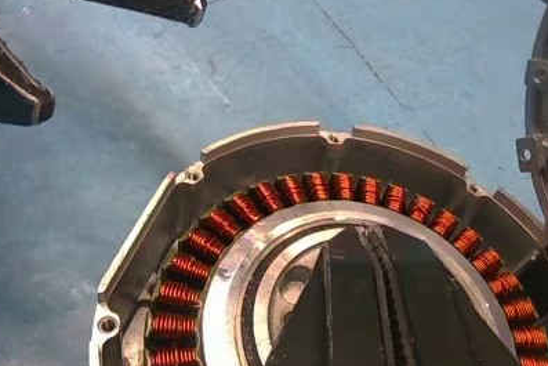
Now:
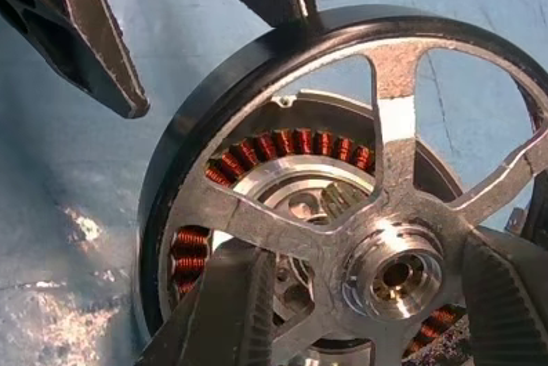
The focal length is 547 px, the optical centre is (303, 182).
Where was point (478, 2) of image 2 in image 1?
out of view
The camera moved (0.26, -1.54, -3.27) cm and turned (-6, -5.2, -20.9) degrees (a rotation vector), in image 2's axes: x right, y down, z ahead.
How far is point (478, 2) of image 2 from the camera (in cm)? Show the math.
Match in image 1: out of view, so can't triangulate
Estimated depth ≈ 26.8 cm
